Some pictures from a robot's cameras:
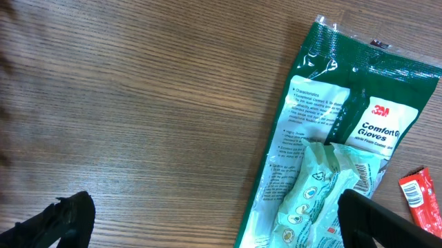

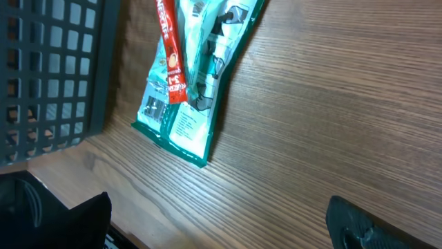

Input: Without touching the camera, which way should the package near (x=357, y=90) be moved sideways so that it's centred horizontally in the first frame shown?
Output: Left.
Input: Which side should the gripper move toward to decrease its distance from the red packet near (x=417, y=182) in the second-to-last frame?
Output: Right.
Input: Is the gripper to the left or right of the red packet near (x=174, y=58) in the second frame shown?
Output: Right.
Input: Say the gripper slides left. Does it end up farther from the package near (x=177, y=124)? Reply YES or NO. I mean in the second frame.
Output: NO.
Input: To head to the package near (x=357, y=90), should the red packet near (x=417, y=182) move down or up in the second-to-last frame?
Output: Up.
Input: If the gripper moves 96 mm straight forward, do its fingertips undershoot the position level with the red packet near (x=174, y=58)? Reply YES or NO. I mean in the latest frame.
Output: YES.
